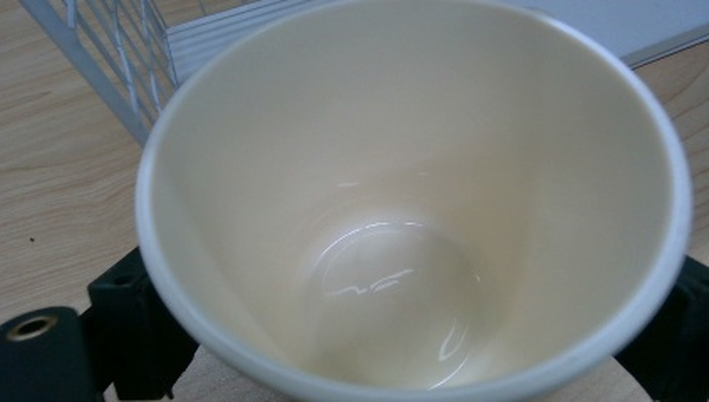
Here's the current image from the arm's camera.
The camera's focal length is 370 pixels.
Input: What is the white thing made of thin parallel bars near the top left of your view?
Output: A wire rack or basket
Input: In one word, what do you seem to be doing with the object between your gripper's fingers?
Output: Grasping
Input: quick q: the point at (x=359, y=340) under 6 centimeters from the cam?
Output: No.
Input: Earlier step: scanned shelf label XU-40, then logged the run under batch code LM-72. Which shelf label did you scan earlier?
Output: XU-40
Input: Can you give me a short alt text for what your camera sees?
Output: Looking down into an empty cream cup
